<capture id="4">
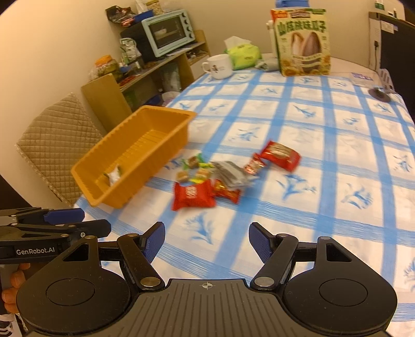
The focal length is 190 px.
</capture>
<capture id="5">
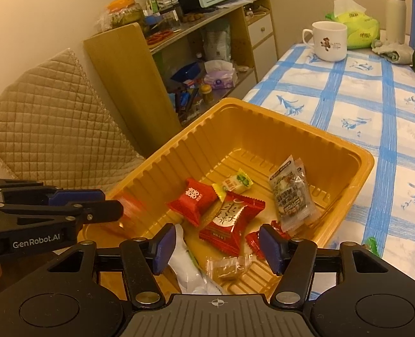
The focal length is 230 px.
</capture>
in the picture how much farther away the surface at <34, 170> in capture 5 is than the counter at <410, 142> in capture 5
372 millimeters.
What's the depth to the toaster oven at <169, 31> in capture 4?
1065 millimeters.
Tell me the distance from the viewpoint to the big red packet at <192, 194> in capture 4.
299 millimeters.
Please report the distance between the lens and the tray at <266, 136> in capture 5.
297 millimeters.
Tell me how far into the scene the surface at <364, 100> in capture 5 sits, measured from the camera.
347 millimeters.
